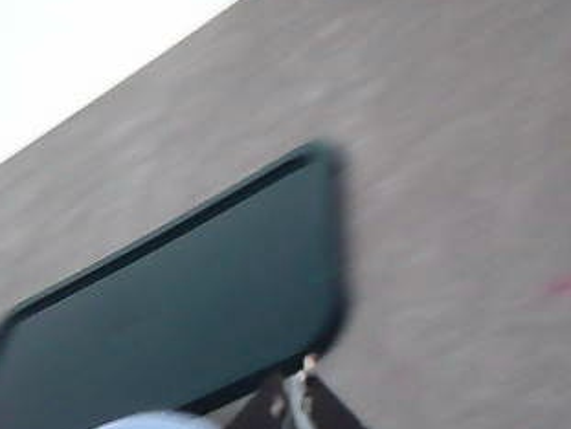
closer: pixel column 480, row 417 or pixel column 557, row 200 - Pixel column 480, row 417
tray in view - Yes
